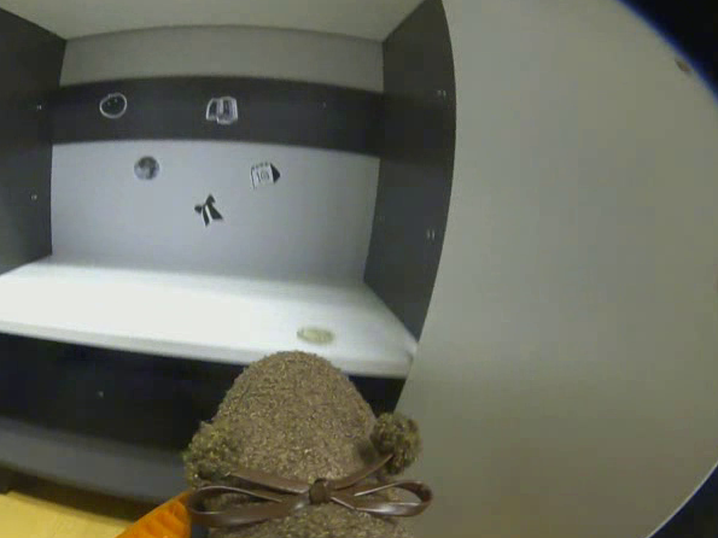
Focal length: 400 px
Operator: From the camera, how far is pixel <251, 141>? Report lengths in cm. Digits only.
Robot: 52.0
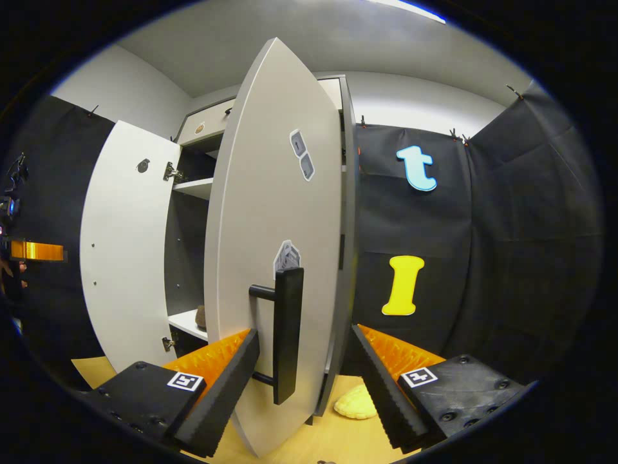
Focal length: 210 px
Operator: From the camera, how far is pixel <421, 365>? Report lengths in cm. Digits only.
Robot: 7.2
